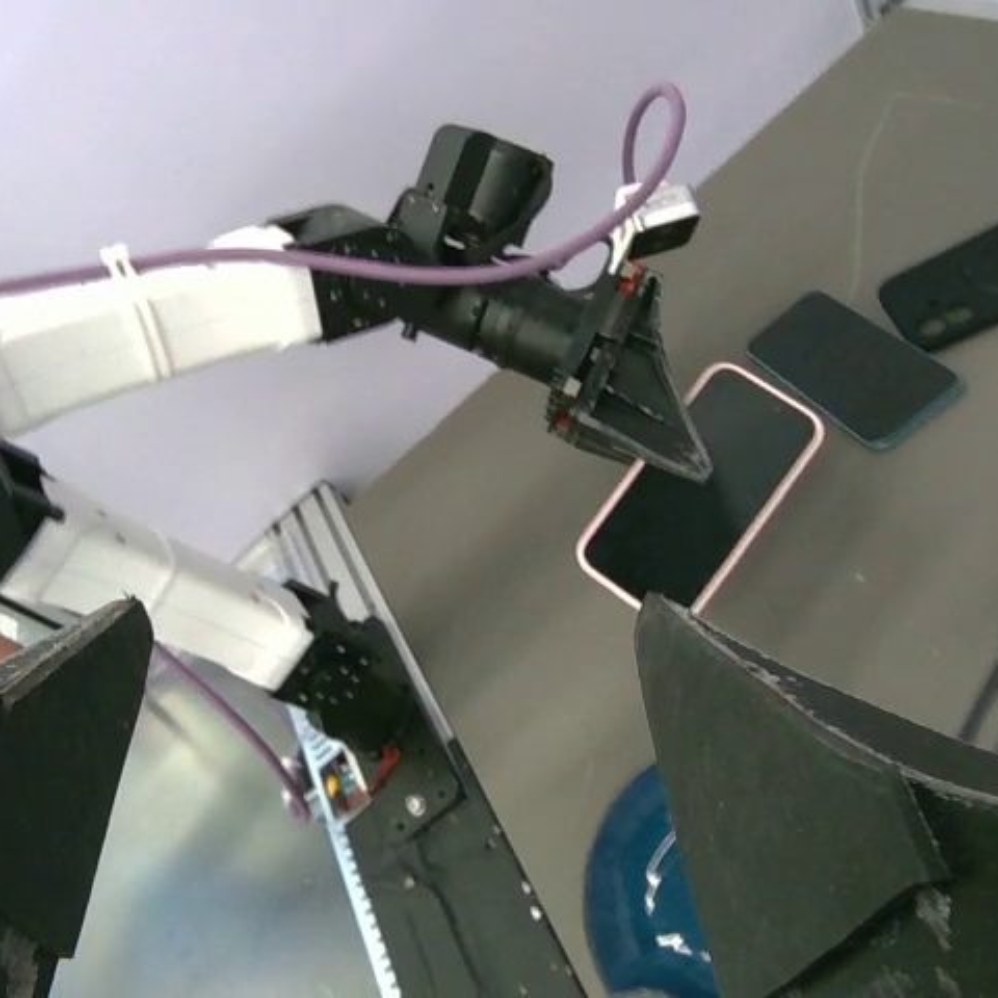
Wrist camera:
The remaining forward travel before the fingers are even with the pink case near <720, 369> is 32 cm.
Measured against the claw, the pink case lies right.
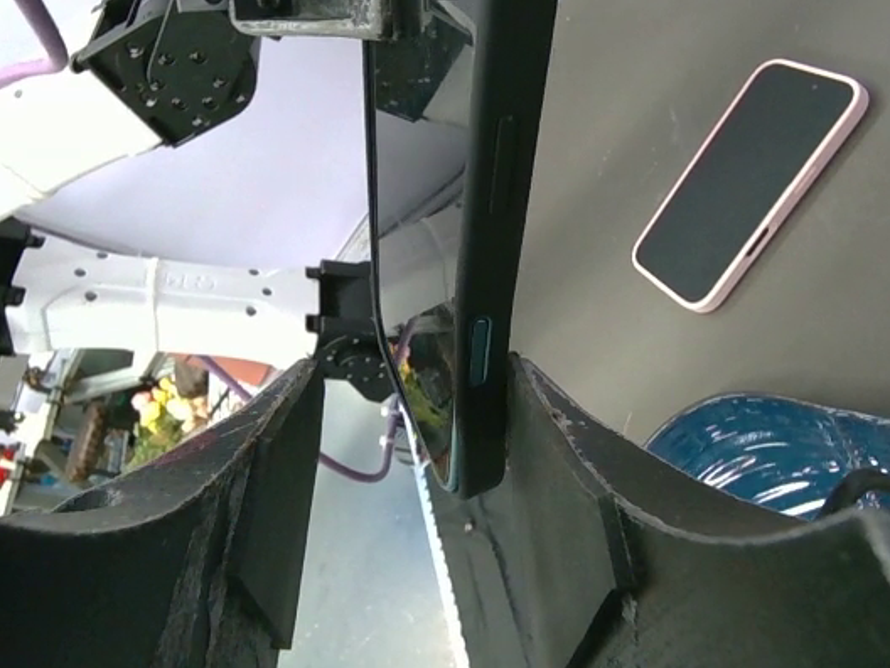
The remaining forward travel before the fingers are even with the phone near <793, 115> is 23 cm.
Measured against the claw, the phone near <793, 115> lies right.
